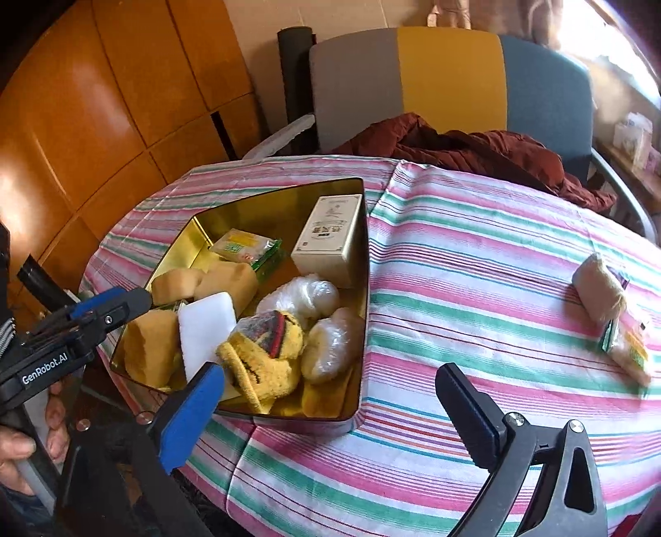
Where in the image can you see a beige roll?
(598,285)

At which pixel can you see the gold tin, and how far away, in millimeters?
(363,231), 238 millimeters

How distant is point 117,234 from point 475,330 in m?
0.96

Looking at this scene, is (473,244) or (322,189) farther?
(322,189)

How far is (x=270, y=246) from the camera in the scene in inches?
12.28

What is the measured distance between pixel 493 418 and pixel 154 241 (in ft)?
2.03

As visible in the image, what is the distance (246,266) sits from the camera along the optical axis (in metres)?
0.26

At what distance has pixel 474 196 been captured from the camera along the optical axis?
319 mm

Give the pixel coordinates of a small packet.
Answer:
(631, 351)

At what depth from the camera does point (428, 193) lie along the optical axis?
1.104 ft

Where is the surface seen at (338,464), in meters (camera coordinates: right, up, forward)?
(0.007, -0.129, 0.157)

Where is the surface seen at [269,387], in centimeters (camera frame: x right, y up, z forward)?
(-4.0, -6.5, 16.0)

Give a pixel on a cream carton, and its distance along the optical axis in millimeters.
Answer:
(330,244), 227 millimeters

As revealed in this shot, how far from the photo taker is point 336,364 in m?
0.17

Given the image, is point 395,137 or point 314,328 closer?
point 314,328

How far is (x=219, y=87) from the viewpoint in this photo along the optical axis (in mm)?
890

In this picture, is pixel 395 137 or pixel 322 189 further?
pixel 395 137

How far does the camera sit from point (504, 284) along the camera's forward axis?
22.3cm

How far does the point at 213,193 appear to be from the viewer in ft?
1.72

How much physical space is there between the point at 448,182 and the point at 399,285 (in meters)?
0.23

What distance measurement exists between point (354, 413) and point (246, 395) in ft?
0.24
